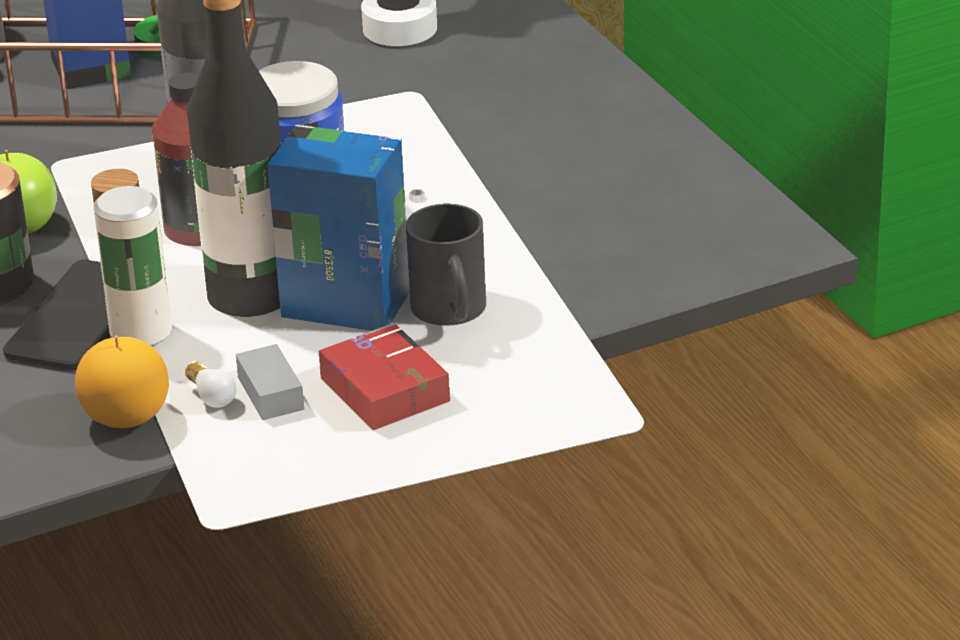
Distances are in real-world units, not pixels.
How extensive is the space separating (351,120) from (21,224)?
39.8cm

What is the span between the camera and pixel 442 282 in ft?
7.571

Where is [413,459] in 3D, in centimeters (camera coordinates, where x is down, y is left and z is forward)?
(11.1, 5.3, 217.6)

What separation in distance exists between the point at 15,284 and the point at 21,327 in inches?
2.27

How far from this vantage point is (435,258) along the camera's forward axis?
7.530 ft

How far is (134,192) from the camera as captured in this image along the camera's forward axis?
2.273 m

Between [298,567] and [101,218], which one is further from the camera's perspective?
[298,567]

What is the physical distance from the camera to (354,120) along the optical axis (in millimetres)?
2632

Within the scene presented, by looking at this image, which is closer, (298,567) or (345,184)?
(345,184)

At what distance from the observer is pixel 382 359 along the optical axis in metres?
2.242

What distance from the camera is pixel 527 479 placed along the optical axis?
3151 mm

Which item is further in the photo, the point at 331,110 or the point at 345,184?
the point at 331,110

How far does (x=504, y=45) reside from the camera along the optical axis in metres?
2.750

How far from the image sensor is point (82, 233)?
2.477 metres

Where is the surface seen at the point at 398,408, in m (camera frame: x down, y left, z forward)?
(0.072, 0.066, 2.212)

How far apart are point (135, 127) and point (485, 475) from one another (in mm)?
722

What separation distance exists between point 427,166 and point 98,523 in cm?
77.3
